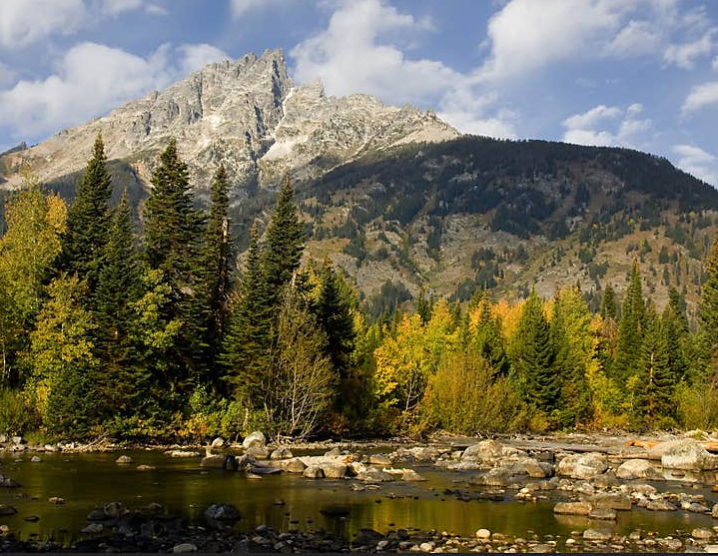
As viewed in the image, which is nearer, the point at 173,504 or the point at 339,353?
the point at 173,504

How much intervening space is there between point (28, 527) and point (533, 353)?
63338 mm

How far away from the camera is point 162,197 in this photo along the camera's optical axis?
181ft

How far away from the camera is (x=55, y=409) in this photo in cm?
4325

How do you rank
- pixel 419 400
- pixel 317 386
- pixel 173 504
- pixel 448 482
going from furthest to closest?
pixel 419 400 → pixel 317 386 → pixel 448 482 → pixel 173 504

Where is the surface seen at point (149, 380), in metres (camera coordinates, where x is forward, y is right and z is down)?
(48.00, -16.23, 7.97)

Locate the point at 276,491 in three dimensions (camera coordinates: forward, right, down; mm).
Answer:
(28091, -3759, 9692)

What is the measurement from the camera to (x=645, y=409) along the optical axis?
79.1 m

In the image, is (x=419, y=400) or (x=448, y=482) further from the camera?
(x=419, y=400)

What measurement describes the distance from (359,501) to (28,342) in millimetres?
34551

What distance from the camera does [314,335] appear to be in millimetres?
52018

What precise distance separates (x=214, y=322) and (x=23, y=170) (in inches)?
880

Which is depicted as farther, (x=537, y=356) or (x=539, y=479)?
(x=537, y=356)

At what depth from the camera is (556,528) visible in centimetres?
2108

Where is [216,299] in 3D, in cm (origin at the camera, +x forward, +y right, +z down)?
(5695, -1310, 203)

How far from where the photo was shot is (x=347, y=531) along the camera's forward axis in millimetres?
19954

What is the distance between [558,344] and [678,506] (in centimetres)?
5200

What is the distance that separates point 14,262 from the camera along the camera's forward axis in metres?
49.7

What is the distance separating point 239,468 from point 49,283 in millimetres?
25649

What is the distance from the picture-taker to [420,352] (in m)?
78.2

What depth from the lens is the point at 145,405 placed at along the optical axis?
47045 millimetres

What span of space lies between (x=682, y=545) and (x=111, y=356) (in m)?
39.3
